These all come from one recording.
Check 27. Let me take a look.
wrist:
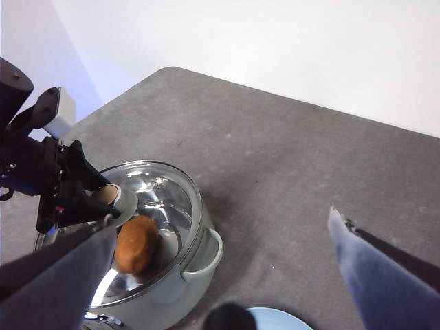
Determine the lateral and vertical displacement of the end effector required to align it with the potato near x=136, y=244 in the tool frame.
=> Left 0.127 metres, then down 0.199 metres.
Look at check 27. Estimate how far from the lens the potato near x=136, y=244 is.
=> ~0.451 metres.
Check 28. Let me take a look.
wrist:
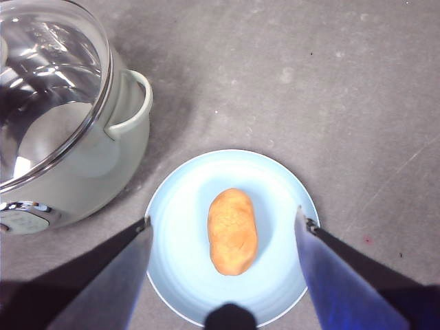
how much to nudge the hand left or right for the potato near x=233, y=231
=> Right 0.008 metres.
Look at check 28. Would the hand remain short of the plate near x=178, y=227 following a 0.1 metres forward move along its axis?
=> Yes.
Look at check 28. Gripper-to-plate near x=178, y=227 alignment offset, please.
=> Left 0.054 metres, then down 0.131 metres.
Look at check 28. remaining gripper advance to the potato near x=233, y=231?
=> ~0.149 metres.
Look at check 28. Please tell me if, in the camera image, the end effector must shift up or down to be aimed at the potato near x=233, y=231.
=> Down.
